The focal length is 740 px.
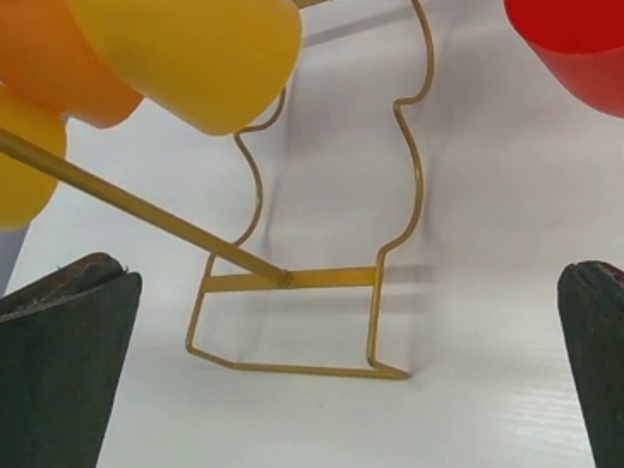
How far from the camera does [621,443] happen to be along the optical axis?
0.12 metres

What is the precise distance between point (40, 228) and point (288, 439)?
430mm

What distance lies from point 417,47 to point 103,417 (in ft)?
1.51

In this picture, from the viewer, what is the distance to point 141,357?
626 millimetres

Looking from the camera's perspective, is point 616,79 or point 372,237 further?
point 372,237

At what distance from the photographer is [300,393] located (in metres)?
0.51

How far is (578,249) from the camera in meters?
0.42

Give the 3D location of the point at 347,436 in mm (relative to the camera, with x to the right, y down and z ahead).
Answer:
(23, 127, 474)

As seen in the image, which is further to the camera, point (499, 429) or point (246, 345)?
point (246, 345)

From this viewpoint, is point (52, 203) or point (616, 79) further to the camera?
point (52, 203)

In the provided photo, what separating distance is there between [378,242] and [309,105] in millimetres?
152

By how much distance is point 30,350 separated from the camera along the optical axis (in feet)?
0.35

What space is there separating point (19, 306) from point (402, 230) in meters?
0.40

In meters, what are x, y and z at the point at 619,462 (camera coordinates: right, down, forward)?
(0.049, 0.036, 0.118)

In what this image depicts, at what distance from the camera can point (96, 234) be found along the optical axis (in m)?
0.73

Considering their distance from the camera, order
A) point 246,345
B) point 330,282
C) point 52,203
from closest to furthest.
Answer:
point 330,282 → point 246,345 → point 52,203

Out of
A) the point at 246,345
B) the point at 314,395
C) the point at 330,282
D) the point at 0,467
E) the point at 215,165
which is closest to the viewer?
the point at 0,467

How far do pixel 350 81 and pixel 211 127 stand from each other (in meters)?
0.24

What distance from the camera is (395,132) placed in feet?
1.75

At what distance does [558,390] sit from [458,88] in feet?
0.72

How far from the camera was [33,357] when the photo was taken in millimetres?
109

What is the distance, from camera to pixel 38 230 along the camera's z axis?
2.641 feet

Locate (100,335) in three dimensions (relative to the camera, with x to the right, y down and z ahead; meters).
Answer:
(-0.038, 0.018, 0.136)
